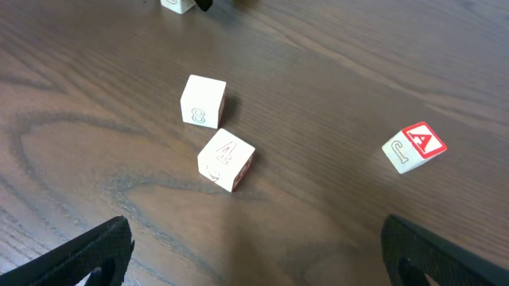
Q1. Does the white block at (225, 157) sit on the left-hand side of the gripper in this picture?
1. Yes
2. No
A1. 1.

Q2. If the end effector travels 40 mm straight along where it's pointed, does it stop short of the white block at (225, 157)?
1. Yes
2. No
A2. 1.

